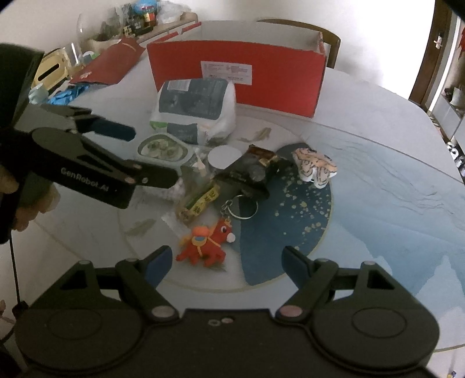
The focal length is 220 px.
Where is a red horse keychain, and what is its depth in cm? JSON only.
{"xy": [204, 243], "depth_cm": 18.3}
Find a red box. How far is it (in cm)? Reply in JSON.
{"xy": [275, 64], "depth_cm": 25.0}
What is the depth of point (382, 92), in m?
0.386
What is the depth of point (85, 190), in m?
0.113
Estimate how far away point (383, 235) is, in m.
0.189
